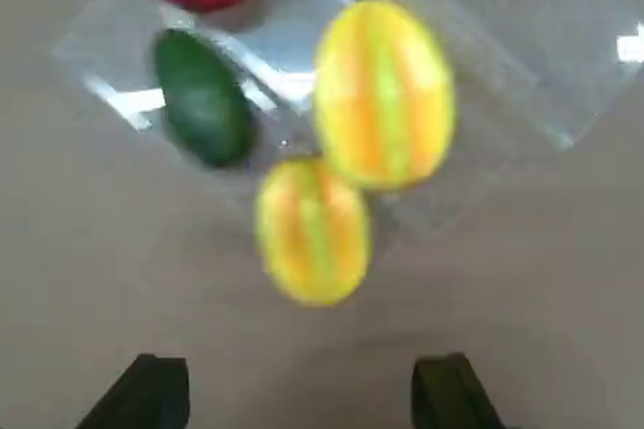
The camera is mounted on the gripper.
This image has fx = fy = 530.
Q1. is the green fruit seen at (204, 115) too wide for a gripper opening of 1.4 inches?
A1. Yep

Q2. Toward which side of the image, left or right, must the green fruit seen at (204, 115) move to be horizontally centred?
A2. Right

